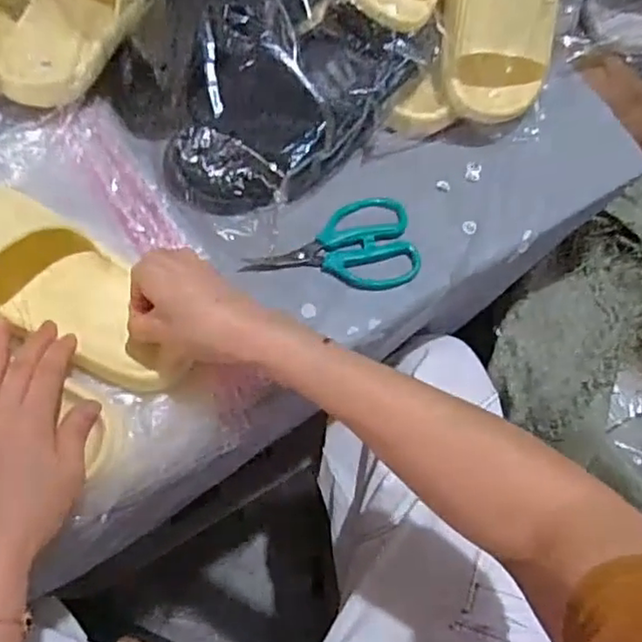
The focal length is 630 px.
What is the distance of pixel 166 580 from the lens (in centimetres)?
103.9

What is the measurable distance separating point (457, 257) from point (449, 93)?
15.1cm

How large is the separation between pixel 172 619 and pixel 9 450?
752 millimetres

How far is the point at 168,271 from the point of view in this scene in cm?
44.2

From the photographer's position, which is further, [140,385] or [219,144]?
[219,144]

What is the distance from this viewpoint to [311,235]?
0.570m

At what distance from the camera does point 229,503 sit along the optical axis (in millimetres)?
1108

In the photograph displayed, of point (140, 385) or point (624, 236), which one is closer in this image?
point (140, 385)

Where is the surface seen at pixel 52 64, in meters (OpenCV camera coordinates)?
(-0.241, -0.225, 0.587)

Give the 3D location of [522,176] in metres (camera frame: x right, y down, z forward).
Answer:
(0.187, -0.130, 0.618)

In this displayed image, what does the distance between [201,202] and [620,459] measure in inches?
23.00

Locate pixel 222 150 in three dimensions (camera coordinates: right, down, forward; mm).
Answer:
(-84, -140, 551)

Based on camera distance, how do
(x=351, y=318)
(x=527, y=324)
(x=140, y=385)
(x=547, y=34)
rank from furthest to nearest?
(x=527, y=324) → (x=547, y=34) → (x=351, y=318) → (x=140, y=385)

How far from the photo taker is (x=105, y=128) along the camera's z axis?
1.890 feet

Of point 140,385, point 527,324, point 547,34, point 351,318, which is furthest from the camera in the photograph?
point 527,324

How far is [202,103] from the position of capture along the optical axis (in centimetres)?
55.3

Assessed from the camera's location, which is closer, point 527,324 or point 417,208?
point 417,208

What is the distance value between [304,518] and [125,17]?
834 millimetres

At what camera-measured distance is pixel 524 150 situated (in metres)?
0.625

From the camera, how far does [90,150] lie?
56.0cm

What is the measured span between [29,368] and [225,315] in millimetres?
153

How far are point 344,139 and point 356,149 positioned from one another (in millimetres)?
42

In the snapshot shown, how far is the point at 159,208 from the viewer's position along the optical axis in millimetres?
551
